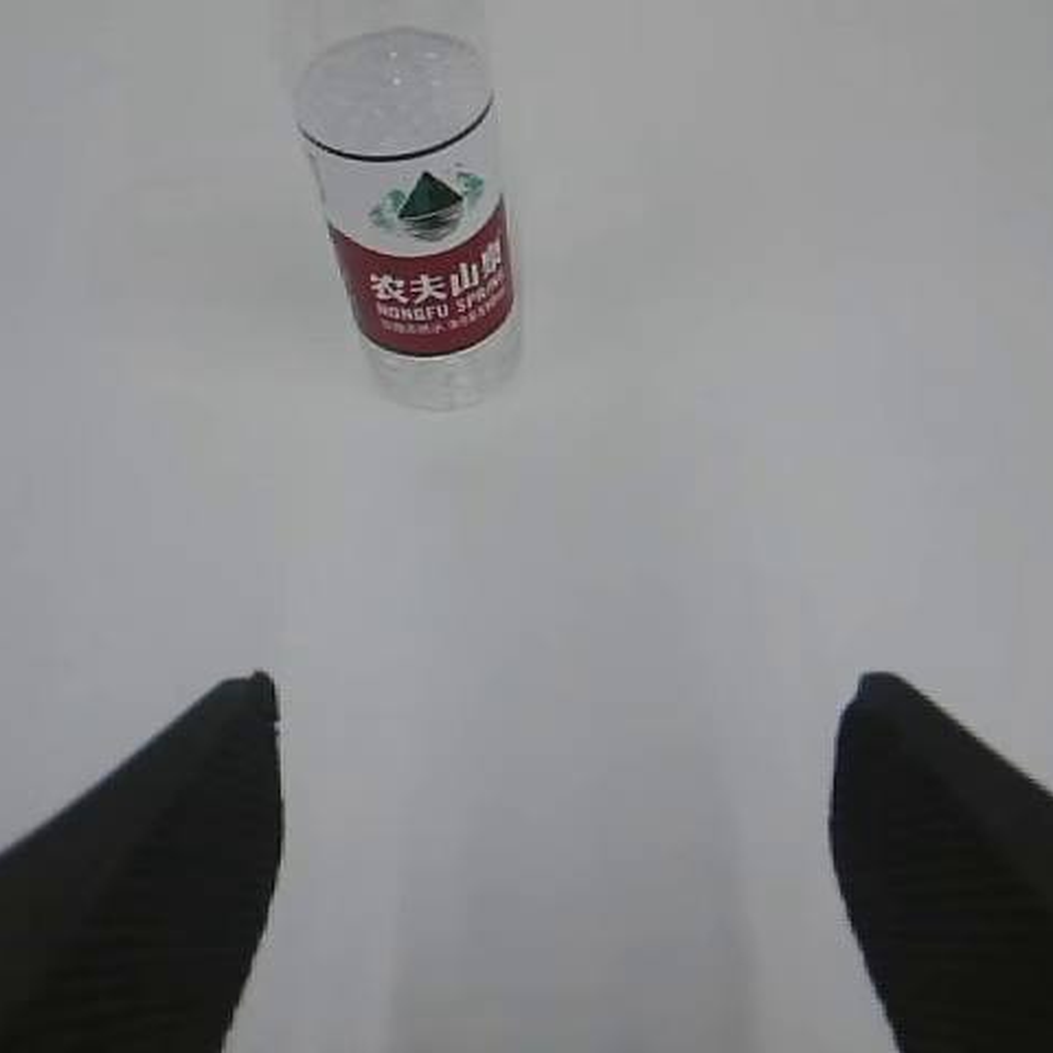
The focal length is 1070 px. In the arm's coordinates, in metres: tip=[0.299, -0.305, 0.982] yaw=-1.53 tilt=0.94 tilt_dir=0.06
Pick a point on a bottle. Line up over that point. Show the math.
Bottle: at (387, 77)
Where the gripper would land: (565, 941)
Offset right in the picture ≈ -0.045 m
Offset up in the picture ≈ 0.217 m
Picture right, in the arm's axes = (cos(yaw), sin(yaw)) = (cos(-1.53), sin(-1.53)) = (0.041, -0.999)
Picture up, in the arm's axes = (-sin(yaw), cos(yaw)) = (0.999, 0.041)
Move = offset right * picture right + offset up * picture up = -0.045 * (0.041, -0.999) + 0.217 * (0.999, 0.041) = (0.215, 0.054) m
Goal = tip + move = (0.299, -0.305) + (0.215, 0.054) = (0.514, -0.251) m
Length of the move = sqrt(0.215^2 + 0.054^2) = 0.222 m
Lined up to begin with (within 0.02 m)? 0.222 >= 0.02, so no
